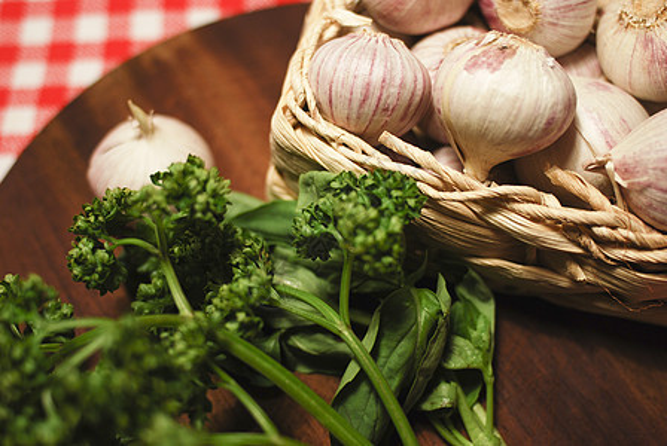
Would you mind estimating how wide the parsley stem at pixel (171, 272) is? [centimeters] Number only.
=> 0.4
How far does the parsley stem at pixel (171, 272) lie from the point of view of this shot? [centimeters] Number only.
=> 31.3
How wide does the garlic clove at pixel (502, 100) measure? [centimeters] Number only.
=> 4.7
